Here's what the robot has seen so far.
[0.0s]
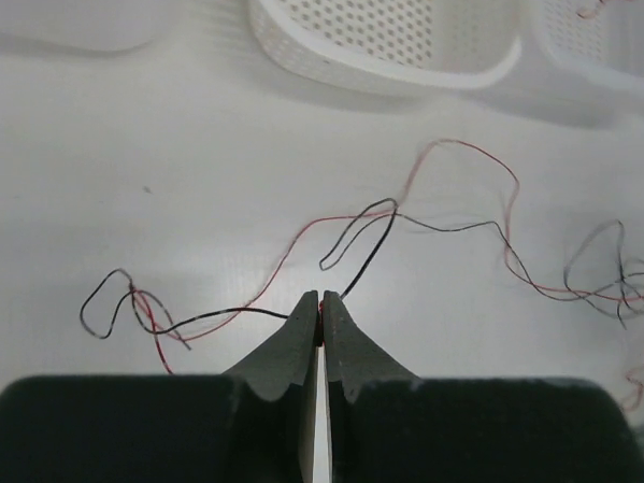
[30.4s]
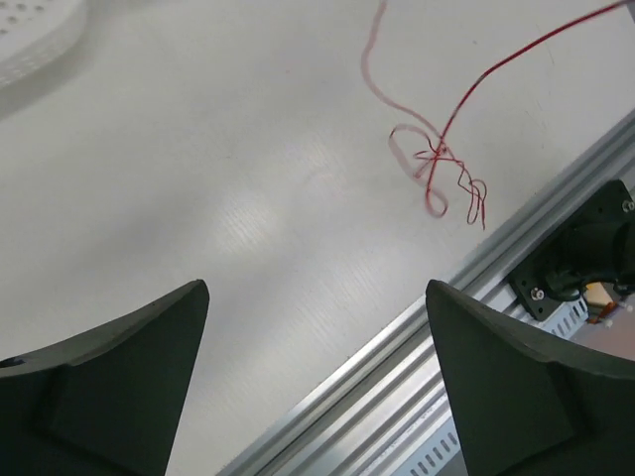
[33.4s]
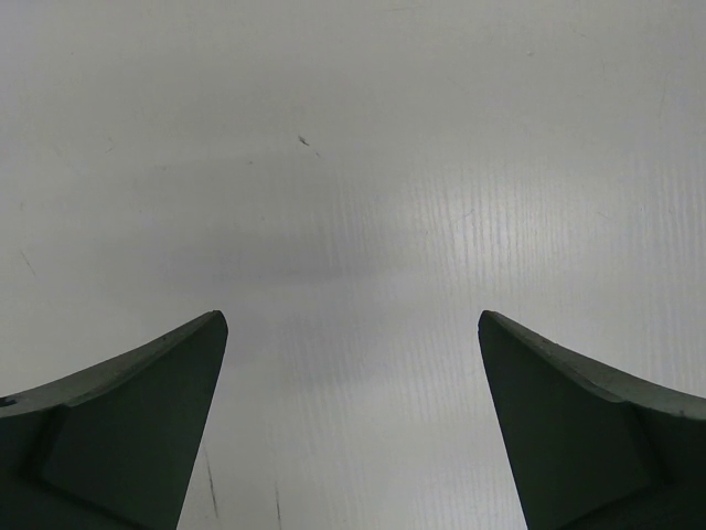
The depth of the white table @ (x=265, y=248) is 10 in.
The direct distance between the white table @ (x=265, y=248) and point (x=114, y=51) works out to 6 in.
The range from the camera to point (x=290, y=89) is 10 in.
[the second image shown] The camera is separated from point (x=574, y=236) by 17 in.
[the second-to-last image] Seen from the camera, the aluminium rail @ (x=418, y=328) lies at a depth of 16 in.
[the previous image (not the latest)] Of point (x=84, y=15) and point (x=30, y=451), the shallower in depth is point (x=30, y=451).
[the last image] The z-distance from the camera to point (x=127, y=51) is 10 in.
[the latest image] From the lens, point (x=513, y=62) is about 9 in away.
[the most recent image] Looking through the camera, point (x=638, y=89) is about 9 in away.
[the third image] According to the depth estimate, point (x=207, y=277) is 10 in from the camera.
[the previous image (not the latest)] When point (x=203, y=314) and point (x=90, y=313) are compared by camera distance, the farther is point (x=90, y=313).
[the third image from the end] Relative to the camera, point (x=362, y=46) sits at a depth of 15 in.
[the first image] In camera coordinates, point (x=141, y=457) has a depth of 1 in.
